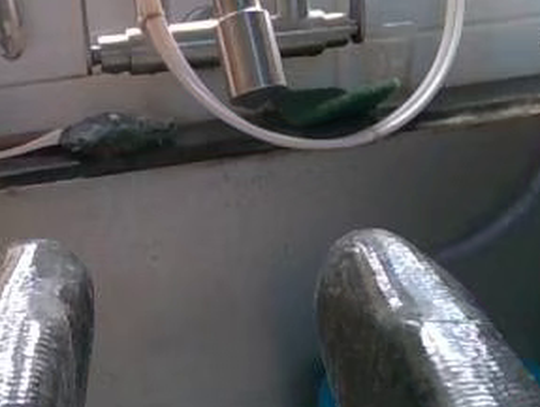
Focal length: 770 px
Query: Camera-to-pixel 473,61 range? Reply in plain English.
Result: It's about 60.6cm away.
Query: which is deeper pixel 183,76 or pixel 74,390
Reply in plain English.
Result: Pixel 183,76, by depth.
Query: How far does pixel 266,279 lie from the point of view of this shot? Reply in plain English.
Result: Pixel 266,279 sits about 53.6cm away.
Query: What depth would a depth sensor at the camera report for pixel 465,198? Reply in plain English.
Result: I'd say 56.6cm.
